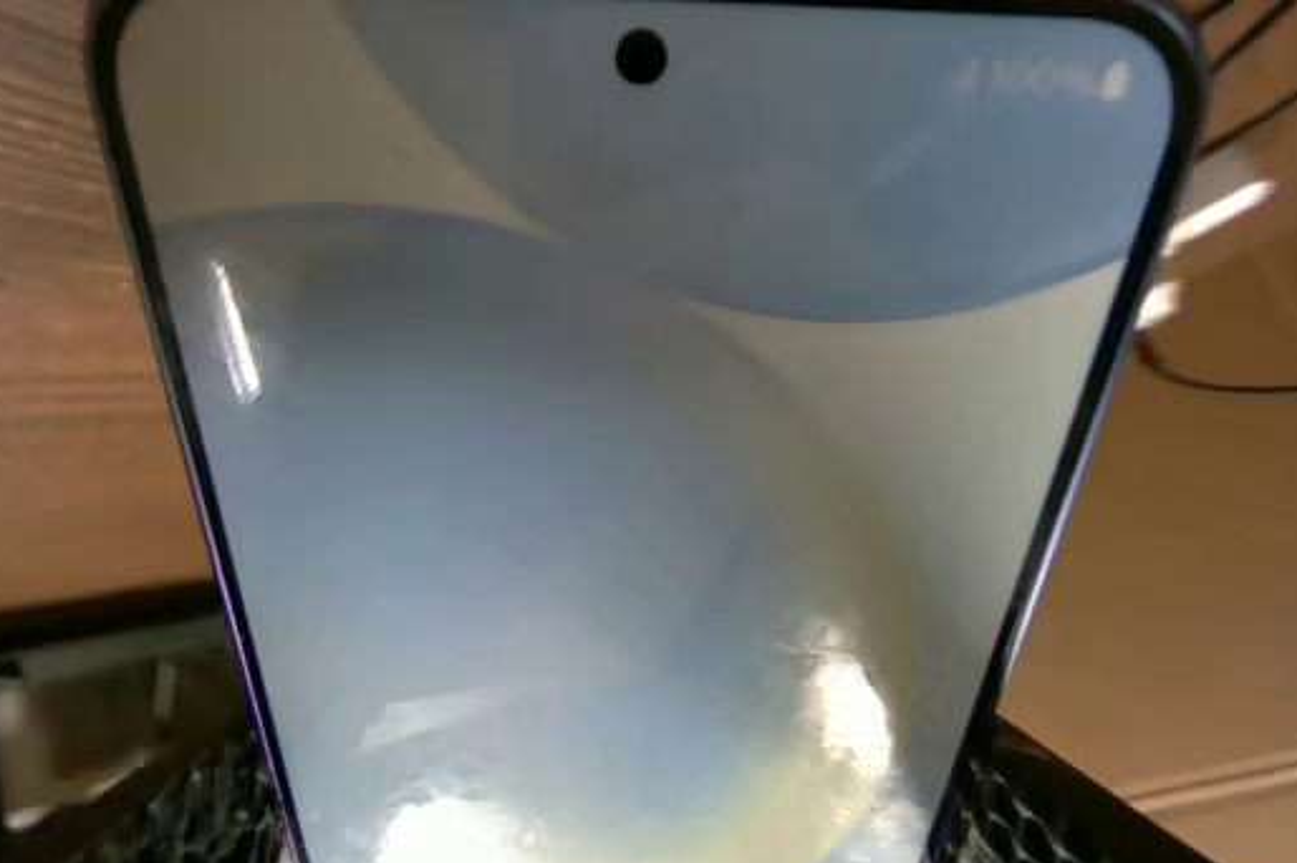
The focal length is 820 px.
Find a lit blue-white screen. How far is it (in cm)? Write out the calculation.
Pixel: (654, 455)
Endpoints: (187, 454), (1086, 454)
Apparent size = 1086 - 187 = 899 px
Real size ≈ 7.6 cm
Distance = focal length · real size / apparent size = 820 · 7.6 / 899 = 6.9 cm
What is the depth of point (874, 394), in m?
0.068
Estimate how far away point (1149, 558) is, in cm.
79.5
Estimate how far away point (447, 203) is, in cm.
6.1
